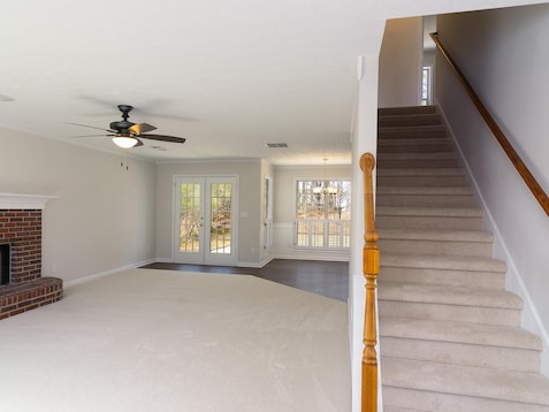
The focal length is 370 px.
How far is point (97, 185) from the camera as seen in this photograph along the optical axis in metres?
6.27

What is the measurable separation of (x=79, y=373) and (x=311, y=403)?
1.79 meters

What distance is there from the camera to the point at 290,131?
5.06 meters

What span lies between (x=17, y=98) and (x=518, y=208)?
440 centimetres

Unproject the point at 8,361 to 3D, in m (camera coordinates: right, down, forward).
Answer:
(-2.21, 1.30, 2.97)

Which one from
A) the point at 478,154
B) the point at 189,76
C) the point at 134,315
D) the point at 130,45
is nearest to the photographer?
the point at 130,45

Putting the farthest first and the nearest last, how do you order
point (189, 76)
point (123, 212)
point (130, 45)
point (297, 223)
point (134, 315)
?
point (297, 223)
point (123, 212)
point (134, 315)
point (189, 76)
point (130, 45)

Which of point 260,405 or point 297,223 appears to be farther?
point 297,223

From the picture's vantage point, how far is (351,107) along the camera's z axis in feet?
12.5

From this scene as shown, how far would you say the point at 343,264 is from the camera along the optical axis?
27.2 feet

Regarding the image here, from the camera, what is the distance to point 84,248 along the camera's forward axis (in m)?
5.99

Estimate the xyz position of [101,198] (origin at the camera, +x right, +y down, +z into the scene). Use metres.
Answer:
(-3.05, -0.13, 6.39)

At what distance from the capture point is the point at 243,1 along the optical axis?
182 cm

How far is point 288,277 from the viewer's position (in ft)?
22.0

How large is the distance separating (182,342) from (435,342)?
2.25 m

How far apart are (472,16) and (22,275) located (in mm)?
6132

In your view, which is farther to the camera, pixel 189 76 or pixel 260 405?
pixel 189 76

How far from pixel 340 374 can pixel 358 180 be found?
154cm

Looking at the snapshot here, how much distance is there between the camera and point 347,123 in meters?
4.52

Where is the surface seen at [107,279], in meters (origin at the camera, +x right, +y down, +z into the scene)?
(-2.87, 1.26, 6.20)

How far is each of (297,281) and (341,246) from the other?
2.69 meters

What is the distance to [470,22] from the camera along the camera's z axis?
397 cm
